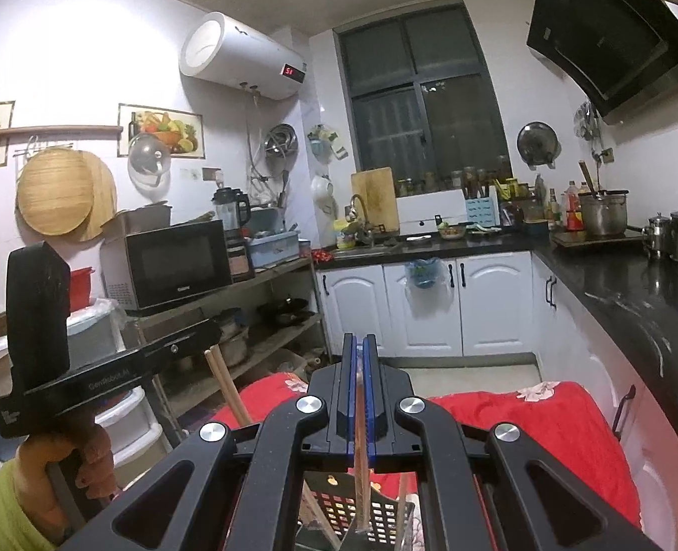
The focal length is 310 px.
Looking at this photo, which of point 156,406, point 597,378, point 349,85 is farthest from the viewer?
point 349,85

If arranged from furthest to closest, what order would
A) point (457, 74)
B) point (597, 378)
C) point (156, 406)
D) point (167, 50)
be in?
1. point (457, 74)
2. point (167, 50)
3. point (156, 406)
4. point (597, 378)

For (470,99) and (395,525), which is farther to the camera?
(470,99)

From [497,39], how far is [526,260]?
1.651 meters

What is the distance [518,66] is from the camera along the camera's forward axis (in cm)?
150.0

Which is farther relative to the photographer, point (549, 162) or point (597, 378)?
point (549, 162)

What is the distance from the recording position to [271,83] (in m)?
1.693

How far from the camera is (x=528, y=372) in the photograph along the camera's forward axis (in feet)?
4.584

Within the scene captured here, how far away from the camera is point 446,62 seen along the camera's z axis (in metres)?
1.822

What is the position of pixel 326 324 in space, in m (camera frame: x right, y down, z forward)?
(-0.081, 0.309, 1.950)

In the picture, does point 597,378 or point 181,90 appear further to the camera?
point 181,90

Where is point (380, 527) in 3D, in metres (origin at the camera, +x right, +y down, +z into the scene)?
(0.041, 0.293, 0.265)

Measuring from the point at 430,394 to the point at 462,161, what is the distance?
1569 mm

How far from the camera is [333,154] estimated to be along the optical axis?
225.2 cm

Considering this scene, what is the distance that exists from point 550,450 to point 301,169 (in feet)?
6.909

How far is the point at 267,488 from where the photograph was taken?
0.051m

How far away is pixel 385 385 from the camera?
0.092m

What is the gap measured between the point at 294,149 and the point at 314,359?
140.4cm

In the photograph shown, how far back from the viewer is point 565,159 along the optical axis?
1.511 m

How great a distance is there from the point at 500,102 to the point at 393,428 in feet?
7.406

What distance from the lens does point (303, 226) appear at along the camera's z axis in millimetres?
2154

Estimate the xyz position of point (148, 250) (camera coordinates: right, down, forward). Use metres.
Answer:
(-0.659, -0.080, 0.911)

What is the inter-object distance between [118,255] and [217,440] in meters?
1.156
